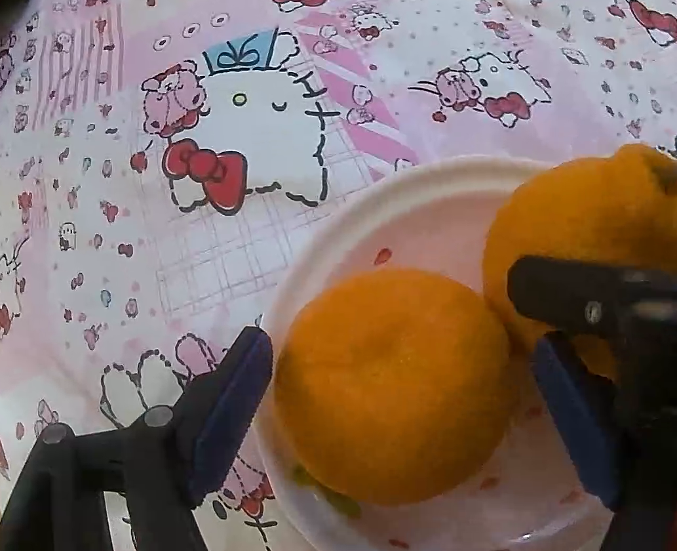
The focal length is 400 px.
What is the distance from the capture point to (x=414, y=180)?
17.0 cm

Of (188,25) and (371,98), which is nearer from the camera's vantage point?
(371,98)

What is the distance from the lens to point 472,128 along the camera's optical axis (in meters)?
0.192

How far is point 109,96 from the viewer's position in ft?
0.731

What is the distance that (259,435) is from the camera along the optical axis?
0.473ft

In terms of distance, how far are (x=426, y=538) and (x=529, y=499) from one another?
0.161 ft

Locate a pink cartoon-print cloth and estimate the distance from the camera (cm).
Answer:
(465, 5), 21.6 cm

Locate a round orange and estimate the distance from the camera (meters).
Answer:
(393,386), 0.105 meters

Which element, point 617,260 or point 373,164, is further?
point 373,164

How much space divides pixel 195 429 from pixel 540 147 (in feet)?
0.648

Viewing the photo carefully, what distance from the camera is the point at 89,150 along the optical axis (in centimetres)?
21.0

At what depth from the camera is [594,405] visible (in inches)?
2.76

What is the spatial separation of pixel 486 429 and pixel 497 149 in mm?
141

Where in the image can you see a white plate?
[400, 182]

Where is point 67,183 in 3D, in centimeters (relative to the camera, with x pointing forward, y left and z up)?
(20.5, 17.1, 4.9)

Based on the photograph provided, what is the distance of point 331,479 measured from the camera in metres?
0.110

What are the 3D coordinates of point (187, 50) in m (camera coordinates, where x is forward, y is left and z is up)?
(0.228, 0.107, 0.145)

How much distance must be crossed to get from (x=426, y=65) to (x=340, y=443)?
0.203 meters

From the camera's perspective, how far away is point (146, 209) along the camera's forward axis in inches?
7.77

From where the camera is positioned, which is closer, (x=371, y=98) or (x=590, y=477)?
(x=590, y=477)
